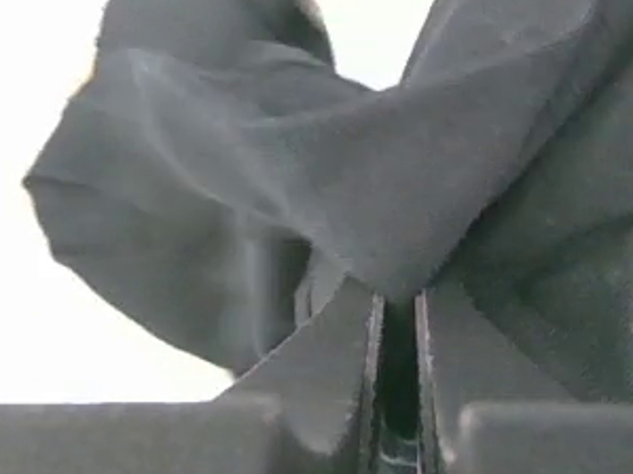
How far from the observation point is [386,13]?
14.21 inches

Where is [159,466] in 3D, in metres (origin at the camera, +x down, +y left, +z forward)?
(0.009, 0.006, 0.035)

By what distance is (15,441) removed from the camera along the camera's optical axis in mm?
36

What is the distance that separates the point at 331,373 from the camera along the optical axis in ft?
0.292

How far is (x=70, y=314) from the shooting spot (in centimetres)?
41.8

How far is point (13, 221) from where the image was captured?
16.54 inches

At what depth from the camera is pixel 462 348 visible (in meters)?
0.094

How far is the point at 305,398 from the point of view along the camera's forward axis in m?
0.082

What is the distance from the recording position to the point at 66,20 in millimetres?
401

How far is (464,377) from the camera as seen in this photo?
0.086 metres
